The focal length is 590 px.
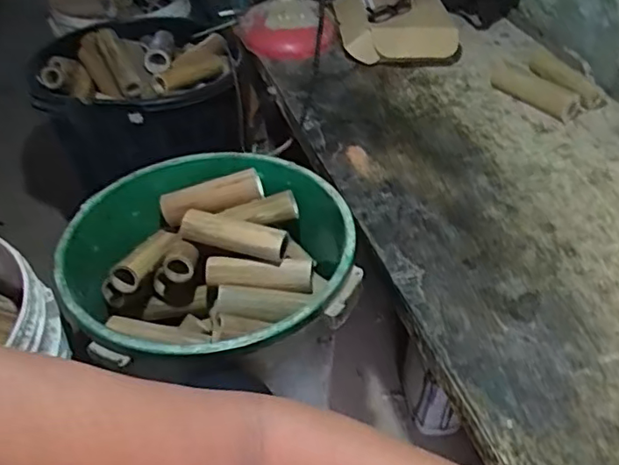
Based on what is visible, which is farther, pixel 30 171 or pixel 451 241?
pixel 30 171

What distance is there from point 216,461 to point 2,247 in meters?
0.637

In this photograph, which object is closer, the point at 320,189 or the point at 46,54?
the point at 320,189

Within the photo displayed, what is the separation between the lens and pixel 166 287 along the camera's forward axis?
1028mm

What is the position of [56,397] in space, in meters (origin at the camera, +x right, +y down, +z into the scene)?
(-0.127, 0.083, 0.294)

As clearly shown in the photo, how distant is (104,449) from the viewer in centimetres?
30.1

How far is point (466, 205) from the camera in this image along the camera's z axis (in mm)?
968

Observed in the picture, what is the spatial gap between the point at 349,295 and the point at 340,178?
26.0 cm

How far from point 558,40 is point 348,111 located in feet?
2.049

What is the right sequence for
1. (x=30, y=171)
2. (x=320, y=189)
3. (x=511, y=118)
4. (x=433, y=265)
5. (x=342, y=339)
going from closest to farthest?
(x=433, y=265) → (x=320, y=189) → (x=511, y=118) → (x=342, y=339) → (x=30, y=171)

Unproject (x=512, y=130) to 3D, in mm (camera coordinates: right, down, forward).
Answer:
(397, -200, 1149)

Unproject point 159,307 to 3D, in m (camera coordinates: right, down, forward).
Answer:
(-0.270, 0.135, 1.054)

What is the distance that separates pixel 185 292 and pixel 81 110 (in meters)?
0.506

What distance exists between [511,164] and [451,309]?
39.2 cm

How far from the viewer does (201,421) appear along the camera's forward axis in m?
0.351

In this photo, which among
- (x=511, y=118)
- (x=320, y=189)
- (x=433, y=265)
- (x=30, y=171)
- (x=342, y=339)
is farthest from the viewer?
(x=30, y=171)

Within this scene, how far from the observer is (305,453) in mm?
364

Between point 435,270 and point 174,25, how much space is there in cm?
95.8

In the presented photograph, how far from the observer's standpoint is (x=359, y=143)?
110.2 cm

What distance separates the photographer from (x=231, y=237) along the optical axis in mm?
981

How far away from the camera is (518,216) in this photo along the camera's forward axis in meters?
0.956

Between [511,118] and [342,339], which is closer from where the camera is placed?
[511,118]

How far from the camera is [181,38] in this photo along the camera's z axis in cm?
144.2
